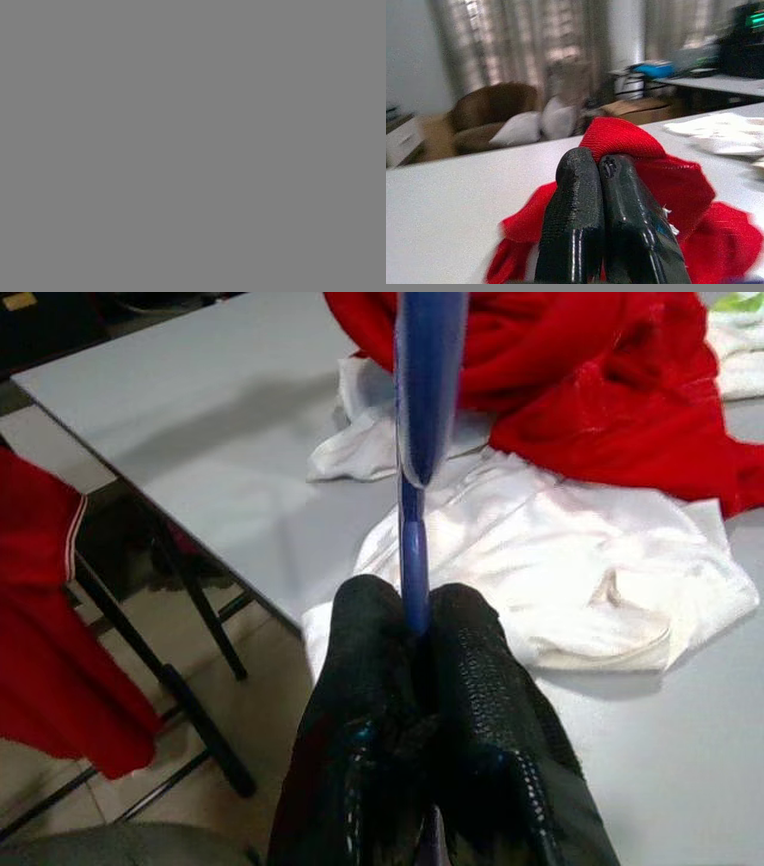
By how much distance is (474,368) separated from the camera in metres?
0.274

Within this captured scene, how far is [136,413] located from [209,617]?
511 mm

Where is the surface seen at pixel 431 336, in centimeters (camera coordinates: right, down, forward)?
(0.6, -2.8, 5.8)

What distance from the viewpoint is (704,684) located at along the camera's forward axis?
205 mm

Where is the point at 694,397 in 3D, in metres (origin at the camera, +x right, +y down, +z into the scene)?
(0.180, -0.103, 0.280)

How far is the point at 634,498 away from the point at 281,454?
10.19 inches

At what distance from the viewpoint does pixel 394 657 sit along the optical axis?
7.0 centimetres

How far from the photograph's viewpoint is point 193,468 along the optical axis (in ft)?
1.308

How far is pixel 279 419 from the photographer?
435 millimetres

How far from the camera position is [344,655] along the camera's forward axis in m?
0.069

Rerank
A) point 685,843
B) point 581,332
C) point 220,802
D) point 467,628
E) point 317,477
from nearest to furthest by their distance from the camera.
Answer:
point 467,628
point 685,843
point 581,332
point 317,477
point 220,802

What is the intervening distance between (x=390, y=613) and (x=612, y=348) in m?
0.271

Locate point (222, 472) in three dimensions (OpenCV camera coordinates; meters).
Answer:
(-0.128, -0.080, 0.384)

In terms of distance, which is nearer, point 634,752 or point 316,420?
point 634,752

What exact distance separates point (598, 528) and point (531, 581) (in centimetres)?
5.8

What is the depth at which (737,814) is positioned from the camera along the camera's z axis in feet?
0.559

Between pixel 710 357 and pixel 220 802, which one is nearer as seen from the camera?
pixel 710 357

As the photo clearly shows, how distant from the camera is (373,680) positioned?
63 millimetres

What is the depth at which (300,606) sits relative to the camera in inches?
10.74

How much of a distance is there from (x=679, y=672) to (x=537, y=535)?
0.298 feet

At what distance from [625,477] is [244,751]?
89.1 centimetres

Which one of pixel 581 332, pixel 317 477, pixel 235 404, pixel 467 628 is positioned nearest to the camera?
pixel 467 628

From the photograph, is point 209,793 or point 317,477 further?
point 209,793
